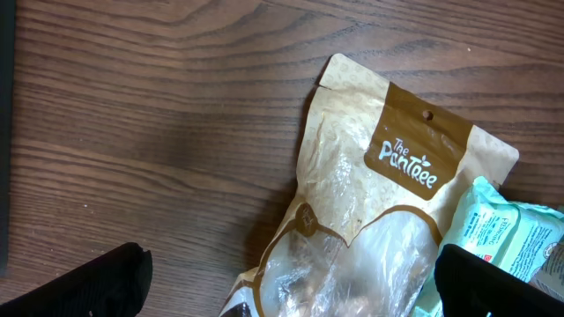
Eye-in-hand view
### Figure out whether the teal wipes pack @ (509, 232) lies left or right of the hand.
right

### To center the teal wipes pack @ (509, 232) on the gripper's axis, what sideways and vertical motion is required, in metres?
0.146 metres to the right, 0.050 metres down

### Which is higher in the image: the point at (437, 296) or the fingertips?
the fingertips

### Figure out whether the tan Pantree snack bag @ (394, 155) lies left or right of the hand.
right

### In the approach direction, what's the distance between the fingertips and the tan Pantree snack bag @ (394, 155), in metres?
0.094 metres

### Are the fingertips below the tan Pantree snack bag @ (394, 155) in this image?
yes

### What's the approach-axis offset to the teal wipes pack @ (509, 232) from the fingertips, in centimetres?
7.2 centimetres

